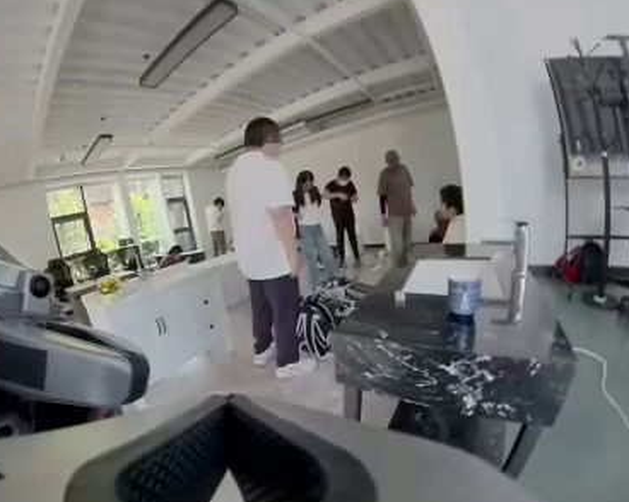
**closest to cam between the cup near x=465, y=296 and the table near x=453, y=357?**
Looks like the table.

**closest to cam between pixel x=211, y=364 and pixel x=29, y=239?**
Looks like pixel x=211, y=364.

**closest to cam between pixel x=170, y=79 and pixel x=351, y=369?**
Looks like pixel x=351, y=369.

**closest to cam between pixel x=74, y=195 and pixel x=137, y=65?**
Looks like pixel x=137, y=65.

